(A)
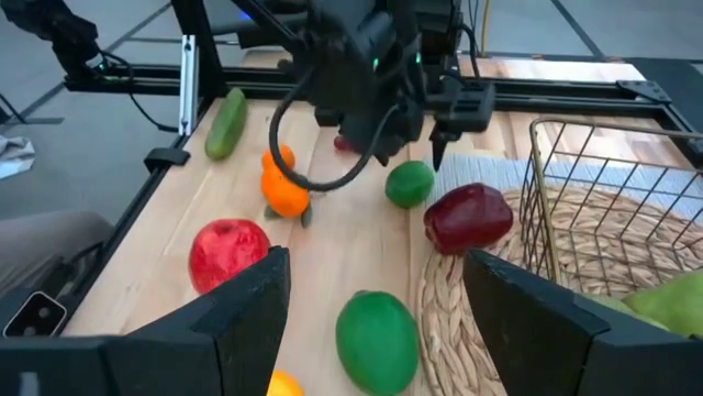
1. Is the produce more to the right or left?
right
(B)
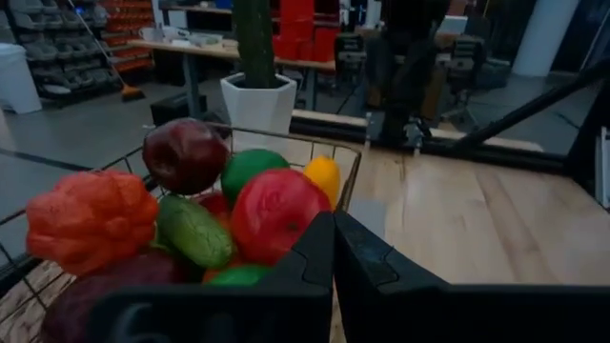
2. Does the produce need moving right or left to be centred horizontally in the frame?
right
